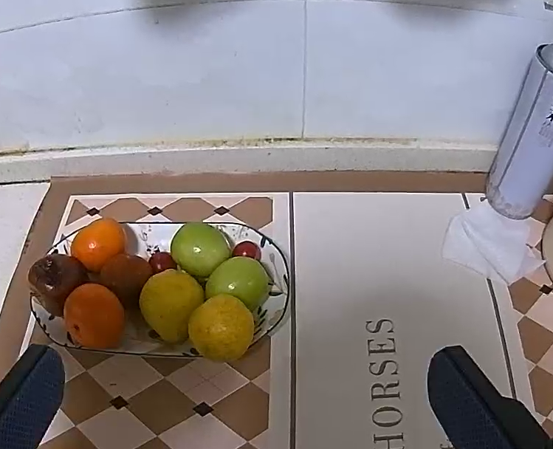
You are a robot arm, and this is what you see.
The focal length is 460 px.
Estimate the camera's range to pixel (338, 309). ~0.466 m
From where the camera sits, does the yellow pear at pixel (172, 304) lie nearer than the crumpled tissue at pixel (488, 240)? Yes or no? yes
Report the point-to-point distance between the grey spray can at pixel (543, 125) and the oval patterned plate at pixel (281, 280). ~0.328 m
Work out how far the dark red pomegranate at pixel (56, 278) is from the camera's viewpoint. ~0.407 m
